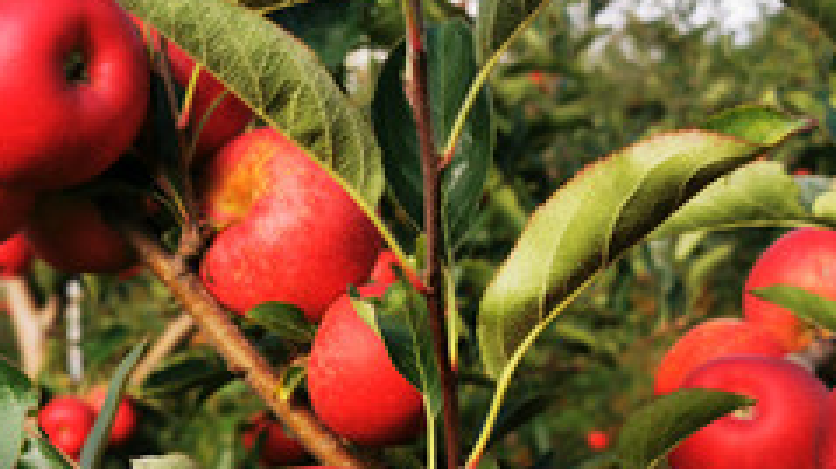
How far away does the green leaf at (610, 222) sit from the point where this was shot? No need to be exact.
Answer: 14 in
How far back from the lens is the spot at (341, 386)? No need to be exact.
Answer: 19 in
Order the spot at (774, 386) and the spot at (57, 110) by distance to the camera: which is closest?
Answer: the spot at (57, 110)
